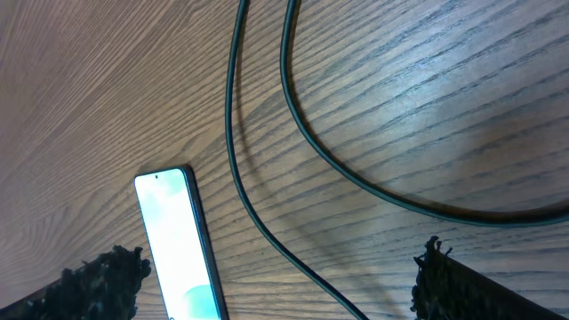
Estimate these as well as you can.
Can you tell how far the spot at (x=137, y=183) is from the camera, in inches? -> Approximately 11 in.
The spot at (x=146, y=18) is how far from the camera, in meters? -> Estimated at 0.24 m.
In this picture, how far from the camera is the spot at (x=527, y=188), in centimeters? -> 13 cm or so.
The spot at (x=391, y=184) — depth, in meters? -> That's 0.16 m.
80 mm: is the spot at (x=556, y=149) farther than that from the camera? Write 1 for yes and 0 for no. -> 1
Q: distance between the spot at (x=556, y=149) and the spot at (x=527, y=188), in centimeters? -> Approximately 2 cm.
